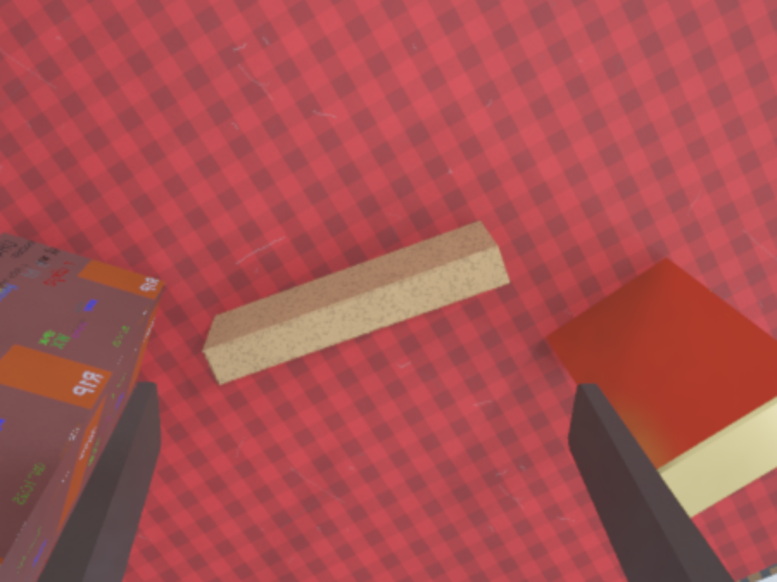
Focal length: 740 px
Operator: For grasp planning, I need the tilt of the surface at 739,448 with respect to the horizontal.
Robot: 0 deg
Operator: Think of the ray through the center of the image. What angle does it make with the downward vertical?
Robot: 22 deg
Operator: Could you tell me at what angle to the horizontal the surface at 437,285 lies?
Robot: 0 deg
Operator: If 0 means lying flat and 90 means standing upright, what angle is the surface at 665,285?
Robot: 90 deg
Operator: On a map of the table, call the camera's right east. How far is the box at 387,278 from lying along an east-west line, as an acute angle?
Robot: 19 deg
